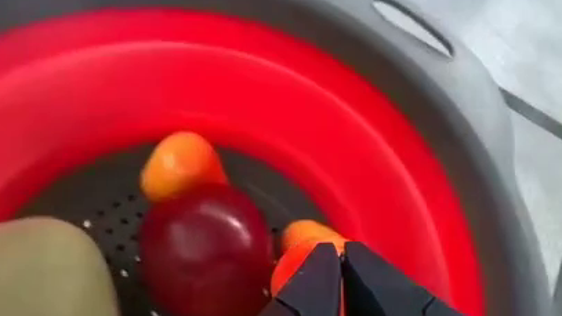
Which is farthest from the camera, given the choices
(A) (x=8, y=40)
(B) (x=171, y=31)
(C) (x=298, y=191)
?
(C) (x=298, y=191)

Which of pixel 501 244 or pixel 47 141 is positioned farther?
pixel 47 141

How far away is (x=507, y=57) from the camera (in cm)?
182.2

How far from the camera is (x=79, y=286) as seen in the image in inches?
4.98

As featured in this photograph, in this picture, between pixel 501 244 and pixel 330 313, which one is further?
pixel 501 244

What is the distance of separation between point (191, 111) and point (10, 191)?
6.9cm

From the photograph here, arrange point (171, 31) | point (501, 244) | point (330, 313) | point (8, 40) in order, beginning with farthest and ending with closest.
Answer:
1. point (171, 31)
2. point (8, 40)
3. point (501, 244)
4. point (330, 313)

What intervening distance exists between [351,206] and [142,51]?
0.310ft

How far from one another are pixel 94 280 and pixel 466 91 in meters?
0.127

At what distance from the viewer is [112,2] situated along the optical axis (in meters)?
0.151

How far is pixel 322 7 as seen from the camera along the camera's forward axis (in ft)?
0.493

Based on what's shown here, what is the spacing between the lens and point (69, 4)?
14.6 centimetres

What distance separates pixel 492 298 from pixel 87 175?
0.492 ft

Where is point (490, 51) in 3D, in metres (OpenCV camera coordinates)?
(0.870, -0.440, 1.822)

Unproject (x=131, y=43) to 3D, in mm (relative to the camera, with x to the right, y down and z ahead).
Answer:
(-52, -40, 161)

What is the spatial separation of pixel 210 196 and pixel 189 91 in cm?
4.9

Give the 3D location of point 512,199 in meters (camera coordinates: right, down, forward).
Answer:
(0.066, 0.012, 0.122)

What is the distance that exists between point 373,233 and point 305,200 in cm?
3.4

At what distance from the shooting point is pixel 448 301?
13.1cm

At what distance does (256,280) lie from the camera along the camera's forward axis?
0.466 ft

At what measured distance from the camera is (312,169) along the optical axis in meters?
0.177

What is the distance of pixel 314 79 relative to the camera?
16.4 cm

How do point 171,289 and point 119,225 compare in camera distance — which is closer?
point 171,289
